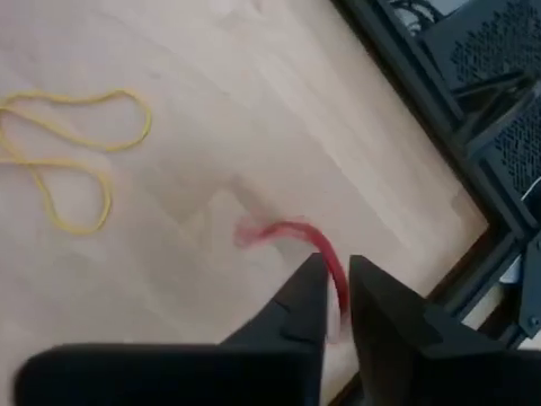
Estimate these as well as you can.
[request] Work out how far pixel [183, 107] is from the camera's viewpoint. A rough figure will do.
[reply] That's 21 centimetres.
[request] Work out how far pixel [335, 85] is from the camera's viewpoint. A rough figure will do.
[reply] That's 23 centimetres.
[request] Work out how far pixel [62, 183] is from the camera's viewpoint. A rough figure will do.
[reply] That's 20 centimetres.
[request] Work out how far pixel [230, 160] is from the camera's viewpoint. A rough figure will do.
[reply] That's 22 centimetres.
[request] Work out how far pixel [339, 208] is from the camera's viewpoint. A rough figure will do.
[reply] That's 24 centimetres.
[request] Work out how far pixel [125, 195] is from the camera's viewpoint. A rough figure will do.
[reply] That's 21 centimetres.
